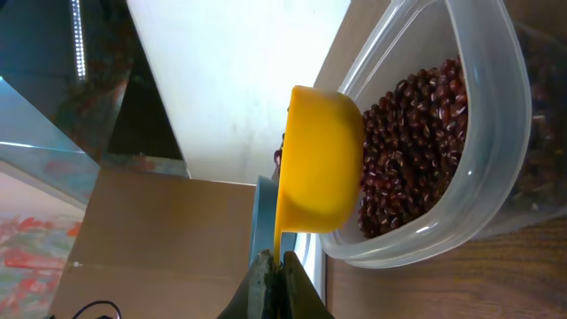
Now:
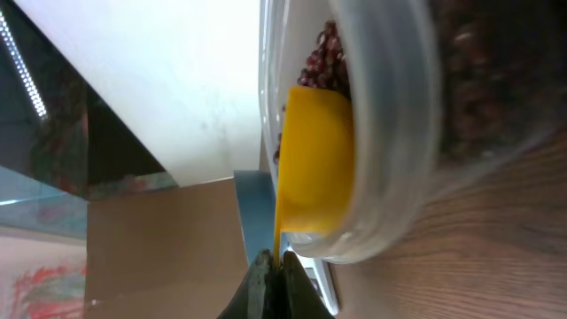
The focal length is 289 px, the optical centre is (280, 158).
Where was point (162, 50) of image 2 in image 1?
[224, 50]
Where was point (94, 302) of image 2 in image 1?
[76, 264]
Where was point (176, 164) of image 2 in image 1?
[195, 156]
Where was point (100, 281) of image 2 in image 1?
[88, 246]
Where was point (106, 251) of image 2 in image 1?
[102, 218]
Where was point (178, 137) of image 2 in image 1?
[206, 132]
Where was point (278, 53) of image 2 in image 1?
[360, 88]
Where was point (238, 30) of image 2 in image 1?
[297, 53]
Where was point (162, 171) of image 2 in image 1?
[179, 159]
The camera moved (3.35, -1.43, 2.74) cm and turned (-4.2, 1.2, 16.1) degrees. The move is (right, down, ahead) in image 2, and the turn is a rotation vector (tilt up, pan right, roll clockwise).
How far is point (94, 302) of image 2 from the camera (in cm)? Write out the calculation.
In image 1: (76, 264)
Lens distortion: small
Corrected for the turn = (76, 264) rotated by (4.2, -1.2, -16.1) degrees = (107, 294)
Shift in x = 107 - 94 = 13 px
Pixels from centre = 107 - 280 = -173 px
Depth = (focal length × move right - pixels from centre × move ahead) / shift = (289 × 3.35 - (-173) × 2.74) / 13 = (968.15 - (-474.02)) / 13 = 1442.17 / 13 = 110.9 cm
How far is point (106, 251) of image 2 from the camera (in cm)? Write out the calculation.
In image 1: (102, 218)
Lens distortion: small
Corrected for the turn = (102, 218) rotated by (4.2, -1.2, -16.1) degrees = (118, 244)
Shift in x = 118 - 106 = 12 px
Pixels from centre = 118 - 280 = -162 px
Depth = (focal length × move right - pixels from centre × move ahead) / shift = (289 × 3.35 - (-162) × 2.74) / 12 = (968.15 - (-443.88)) / 12 = 1412.03 / 12 = 117.7 cm
